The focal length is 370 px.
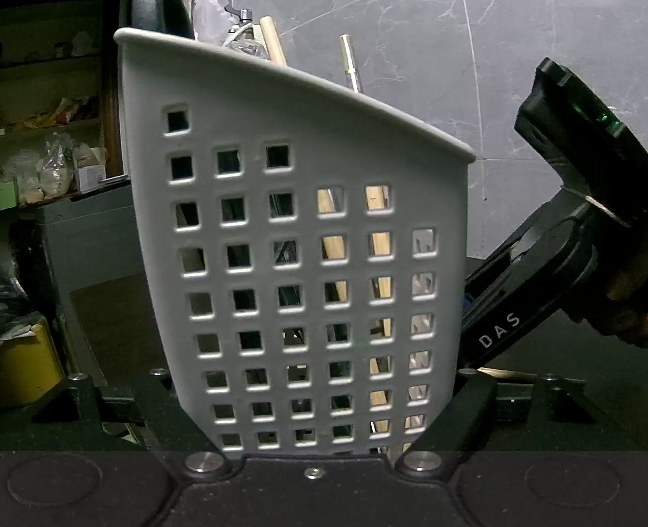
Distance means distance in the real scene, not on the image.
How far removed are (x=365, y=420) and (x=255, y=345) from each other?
3.7 centimetres

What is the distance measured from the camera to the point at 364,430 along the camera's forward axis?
97 mm

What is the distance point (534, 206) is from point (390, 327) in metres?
0.451

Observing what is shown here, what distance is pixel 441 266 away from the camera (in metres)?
0.087

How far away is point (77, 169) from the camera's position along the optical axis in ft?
5.174

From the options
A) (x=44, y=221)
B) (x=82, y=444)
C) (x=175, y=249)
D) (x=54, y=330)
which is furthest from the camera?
(x=54, y=330)

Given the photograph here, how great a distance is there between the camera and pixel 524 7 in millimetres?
360

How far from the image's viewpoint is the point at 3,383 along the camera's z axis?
3.515 feet

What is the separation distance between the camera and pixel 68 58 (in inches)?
55.31

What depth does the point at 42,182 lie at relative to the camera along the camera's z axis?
1.484m

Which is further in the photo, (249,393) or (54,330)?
(54,330)

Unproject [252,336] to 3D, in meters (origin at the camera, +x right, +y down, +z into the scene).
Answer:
(-0.017, 0.018, 0.088)

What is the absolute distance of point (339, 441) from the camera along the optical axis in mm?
97

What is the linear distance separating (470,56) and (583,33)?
0.176 meters

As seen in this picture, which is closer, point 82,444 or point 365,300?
point 82,444

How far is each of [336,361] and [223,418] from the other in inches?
1.37

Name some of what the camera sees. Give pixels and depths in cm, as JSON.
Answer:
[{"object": "grey utensil basket", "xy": [299, 230], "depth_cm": 8.1}]

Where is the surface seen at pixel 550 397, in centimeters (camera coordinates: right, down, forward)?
(5.8, 3.4, 7.8)
